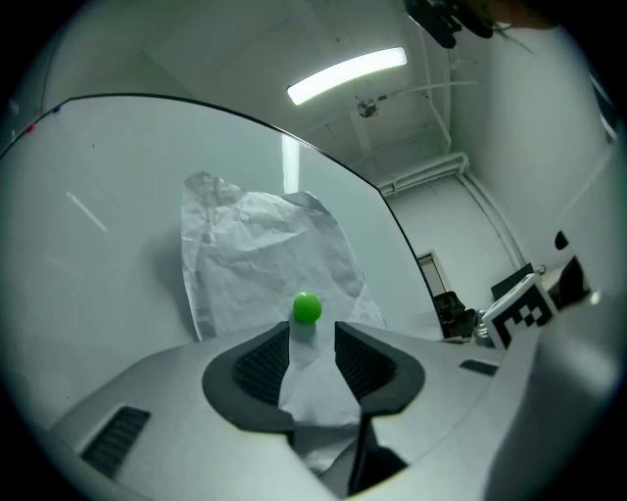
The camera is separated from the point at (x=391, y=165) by 1.9 meters.
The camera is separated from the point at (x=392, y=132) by 1.6 meters.
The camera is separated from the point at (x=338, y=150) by 1.8 meters.
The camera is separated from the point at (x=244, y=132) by 0.2 meters.
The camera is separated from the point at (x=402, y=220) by 1.9 meters.
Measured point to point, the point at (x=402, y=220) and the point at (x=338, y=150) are 1.3 meters apart.
